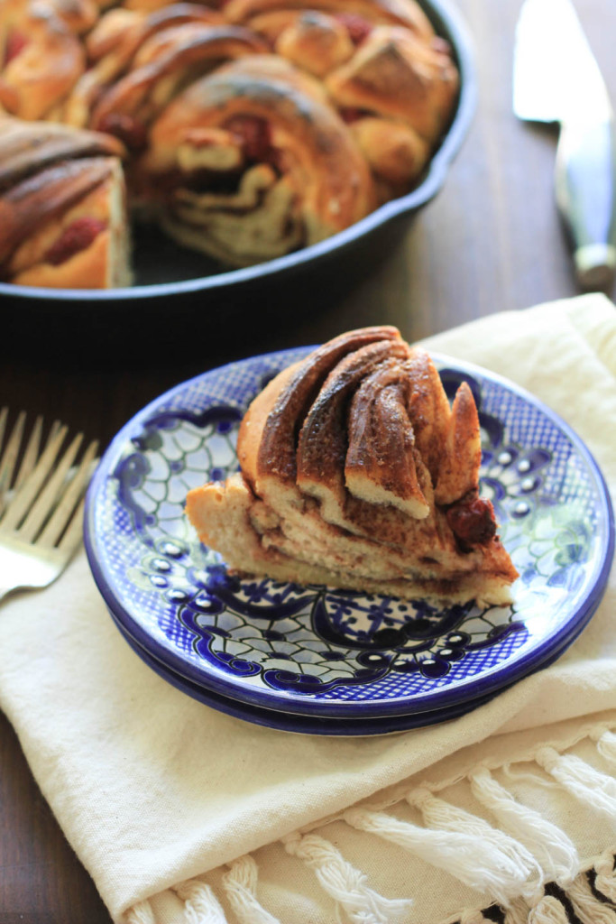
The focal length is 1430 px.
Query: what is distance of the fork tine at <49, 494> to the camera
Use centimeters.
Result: Approximately 49.7cm.
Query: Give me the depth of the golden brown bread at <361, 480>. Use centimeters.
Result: Its depth is about 44.2cm.
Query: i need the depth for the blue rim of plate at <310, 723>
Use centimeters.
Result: 41.1cm or so.
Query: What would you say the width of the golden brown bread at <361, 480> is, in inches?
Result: Around 3.2in across.
